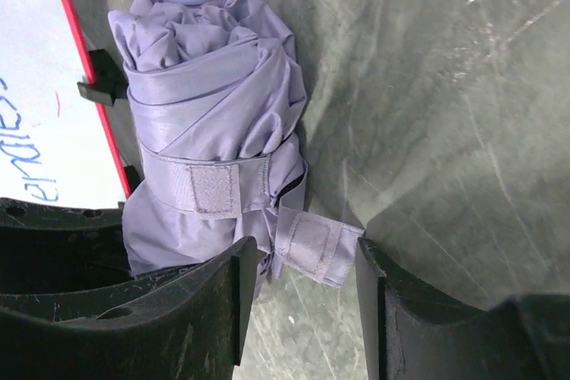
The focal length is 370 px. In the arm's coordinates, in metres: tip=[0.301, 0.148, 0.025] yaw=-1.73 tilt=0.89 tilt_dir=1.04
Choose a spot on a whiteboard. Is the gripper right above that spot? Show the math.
Whiteboard: pixel (36, 152)
Where the gripper would land: (323, 238)
Gap right in the image ≈ -0.360 m
Gap up in the image ≈ -0.067 m, ignoring height (the point only appears above the landing spot because of the viewpoint)
Image right, in the arm's axes = (cos(yaw), sin(yaw)) = (cos(-1.73), sin(-1.73)) = (-0.159, -0.987)
Image up, in the arm's axes = (-sin(yaw), cos(yaw)) = (0.987, -0.159)
Move = gap right · image right + gap up · image up = -0.360 · (-0.159, -0.987) + (-0.067) · (0.987, -0.159) = (-0.009, 0.366) m
Goal = tip + move = (0.301, 0.148) + (-0.009, 0.366) = (0.292, 0.514) m
Length of the move = √((-0.009)² + 0.366²) = 0.366 m
Lined up (within 0.02 m)? 0.366 ≥ 0.02, so no
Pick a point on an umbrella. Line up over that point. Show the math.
Umbrella: pixel (218, 96)
Where the gripper would land: (323, 238)
Gap right in the image ≈ -0.024 m
Gap up in the image ≈ 0.059 m
Image right, in the arm's axes = (cos(yaw), sin(yaw)) = (cos(-1.73), sin(-1.73)) = (-0.159, -0.987)
Image up, in the arm's axes = (-sin(yaw), cos(yaw)) = (0.987, -0.159)
Move = gap right · image right + gap up · image up = -0.024 · (-0.159, -0.987) + 0.059 · (0.987, -0.159) = (0.062, 0.014) m
Goal = tip + move = (0.301, 0.148) + (0.062, 0.014) = (0.363, 0.162) m
Length of the move = √(0.062² + 0.014²) = 0.064 m
Lined up before moving (within 0.02 m)? 0.064 ≥ 0.02, so no
